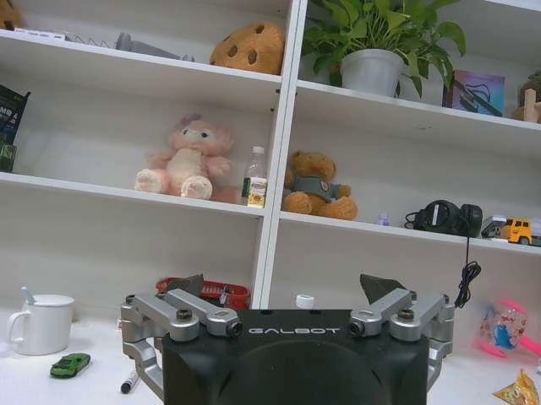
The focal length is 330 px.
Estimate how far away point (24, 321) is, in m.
0.605
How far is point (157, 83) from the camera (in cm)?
92.0
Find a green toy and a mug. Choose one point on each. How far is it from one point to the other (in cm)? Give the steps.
Green toy: at (70, 364), depth ≈ 55.4 cm
Mug: at (41, 324), depth ≈ 60.9 cm
Offset in the image plane ≈ 9.9 cm
Depth offset = 60.9 - 55.4 = 5.5 cm
Distance = sqrt(offset in the image plane^2 + depth offset^2) = sqrt(9.9^2 + 5.5^2) = 11.3 cm
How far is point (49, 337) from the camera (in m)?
0.615
